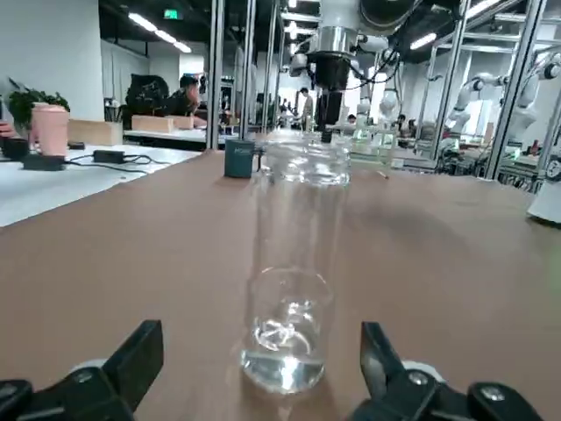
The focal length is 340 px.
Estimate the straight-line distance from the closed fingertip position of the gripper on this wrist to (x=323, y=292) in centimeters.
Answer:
7.2

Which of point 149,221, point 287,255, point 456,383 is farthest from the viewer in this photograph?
point 149,221

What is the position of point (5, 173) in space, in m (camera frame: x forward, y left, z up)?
(0.770, 0.631, 0.096)

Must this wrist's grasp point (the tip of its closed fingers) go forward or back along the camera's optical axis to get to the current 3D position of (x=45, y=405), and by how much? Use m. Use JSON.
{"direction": "back", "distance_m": 0.063}

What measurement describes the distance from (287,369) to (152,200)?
0.513 m

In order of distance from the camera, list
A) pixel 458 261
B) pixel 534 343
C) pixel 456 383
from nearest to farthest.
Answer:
pixel 456 383 → pixel 534 343 → pixel 458 261

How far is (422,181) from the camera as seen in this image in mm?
1168

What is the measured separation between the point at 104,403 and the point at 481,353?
0.304 metres

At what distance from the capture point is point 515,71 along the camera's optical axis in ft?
4.308

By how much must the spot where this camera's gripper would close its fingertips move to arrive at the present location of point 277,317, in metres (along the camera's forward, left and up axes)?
(0.061, -0.005, -0.014)

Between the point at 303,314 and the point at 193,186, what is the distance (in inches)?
24.94

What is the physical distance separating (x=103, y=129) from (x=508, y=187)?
5.173ft

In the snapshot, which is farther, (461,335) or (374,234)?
(374,234)

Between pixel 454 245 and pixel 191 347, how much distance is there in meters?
0.462

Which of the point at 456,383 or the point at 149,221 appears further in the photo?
the point at 149,221

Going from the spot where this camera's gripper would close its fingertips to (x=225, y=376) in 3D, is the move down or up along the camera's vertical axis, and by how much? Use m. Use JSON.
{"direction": "down", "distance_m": 0.062}

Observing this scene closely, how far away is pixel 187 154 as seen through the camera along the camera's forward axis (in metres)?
1.322

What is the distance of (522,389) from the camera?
0.248m

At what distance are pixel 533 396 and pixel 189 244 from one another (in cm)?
38.5

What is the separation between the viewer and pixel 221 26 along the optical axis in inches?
51.83

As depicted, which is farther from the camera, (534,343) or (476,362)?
(534,343)

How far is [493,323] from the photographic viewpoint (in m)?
0.333

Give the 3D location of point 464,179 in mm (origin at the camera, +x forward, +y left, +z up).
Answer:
(1335, -719, 142)

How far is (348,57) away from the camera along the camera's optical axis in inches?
22.46

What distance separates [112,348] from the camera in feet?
0.825

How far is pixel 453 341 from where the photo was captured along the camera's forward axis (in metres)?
0.298

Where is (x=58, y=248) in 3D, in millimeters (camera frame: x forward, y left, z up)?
(407, 270, -40)
